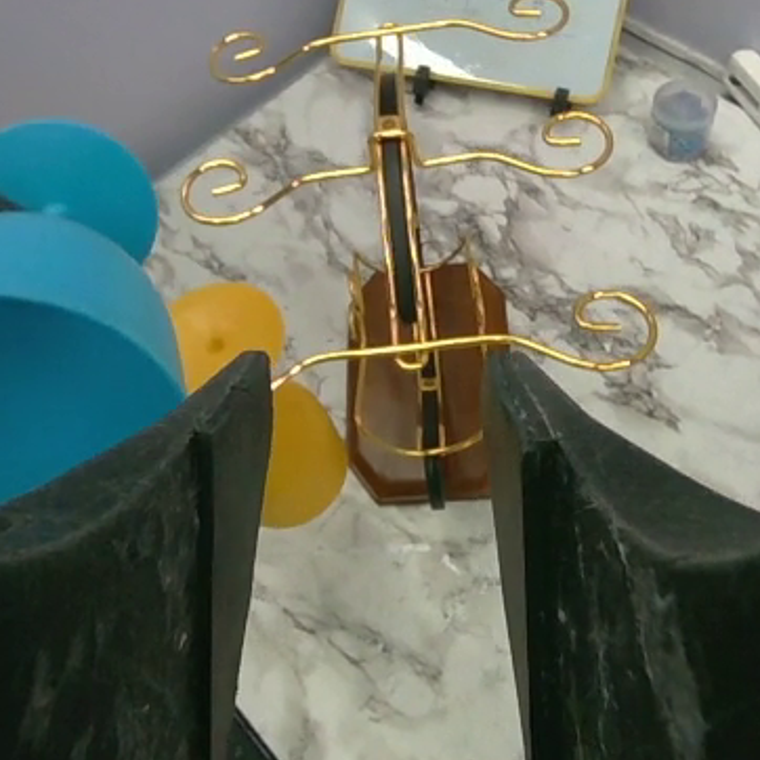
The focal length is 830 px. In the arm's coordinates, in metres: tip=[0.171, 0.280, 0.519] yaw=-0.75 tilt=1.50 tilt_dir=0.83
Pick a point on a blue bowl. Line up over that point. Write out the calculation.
Blue bowl: at (7, 351)
Spot straight below the gripper: (485, 719)
Offset right in the image ≈ -0.077 m
Offset up in the image ≈ 0.012 m
Image right, in the arm's axes = (cos(yaw), sin(yaw)) = (cos(-0.75), sin(-0.75)) = (0.732, -0.682)
Image up, in the arm's axes = (-sin(yaw), cos(yaw)) = (0.682, 0.732)
Move = offset right · image right + offset up · image up = -0.077 · (0.732, -0.682) + 0.012 · (0.682, 0.732) = (-0.048, 0.061) m
New position = tip + move = (0.171, 0.280) + (-0.048, 0.061) = (0.123, 0.341) m
Distance to move = √((-0.048)² + 0.061²) = 0.078 m
Lined up to begin with (within 0.02 m)? 0.078 ≥ 0.02, so no
